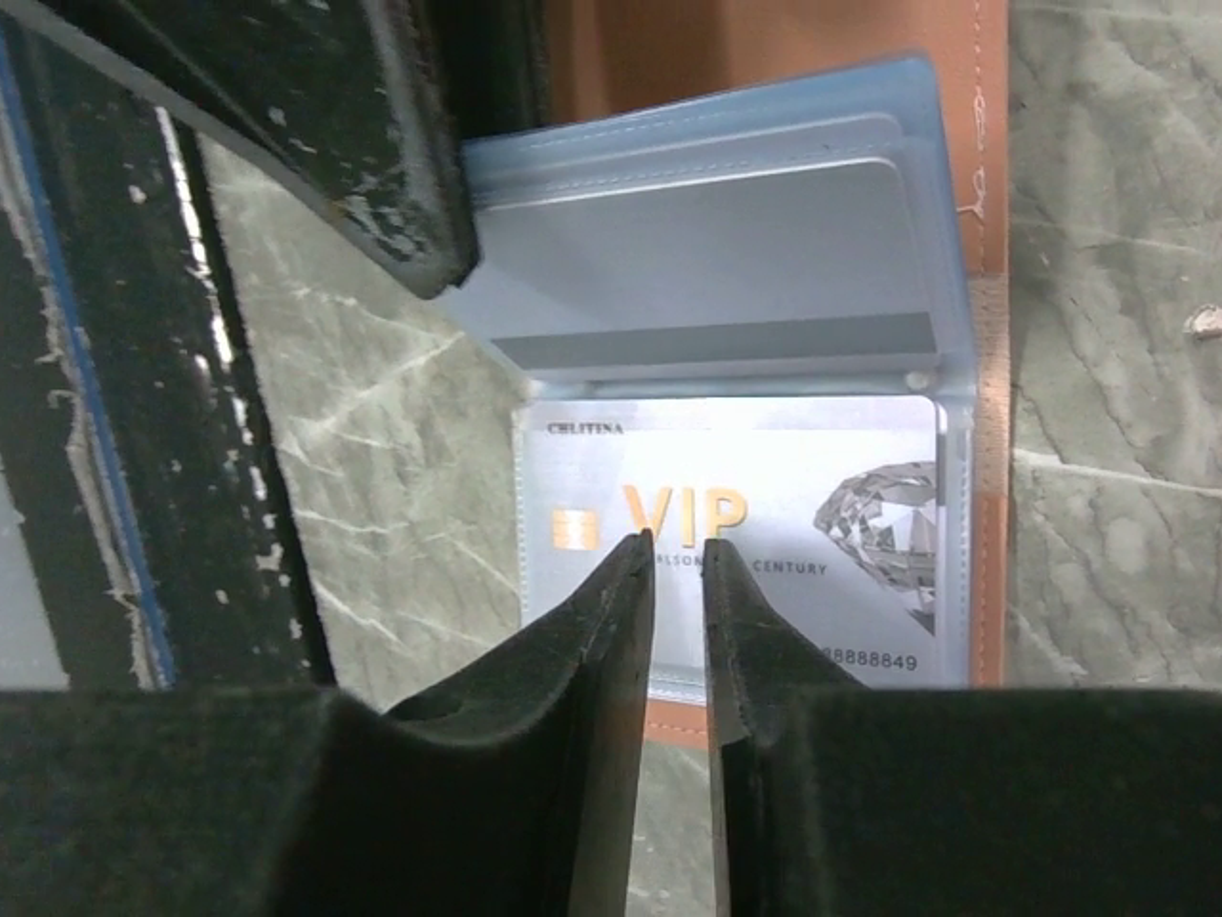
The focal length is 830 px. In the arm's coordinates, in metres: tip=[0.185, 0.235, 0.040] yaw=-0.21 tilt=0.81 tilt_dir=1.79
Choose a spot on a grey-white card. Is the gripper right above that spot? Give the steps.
Grey-white card: at (799, 526)
Where the gripper would land: (738, 521)
Offset right in the image ≈ 0.019 m
Offset up in the image ≈ 0.004 m
Image right, in the arm's axes = (cos(yaw), sin(yaw)) = (cos(-0.21), sin(-0.21)) = (0.978, -0.208)
Image up, in the arm's axes = (-sin(yaw), cos(yaw)) = (0.208, 0.978)
Move = offset right * image right + offset up * image up = 0.019 * (0.978, -0.208) + 0.004 * (0.208, 0.978) = (0.019, 0.000) m
Goal = tip + move = (0.185, 0.235) + (0.019, 0.000) = (0.204, 0.235) m
Length of the move = sqrt(0.019^2 + 0.000^2) = 0.019 m
Lined up (within 0.02 m)? 0.019 < 0.02, so yes
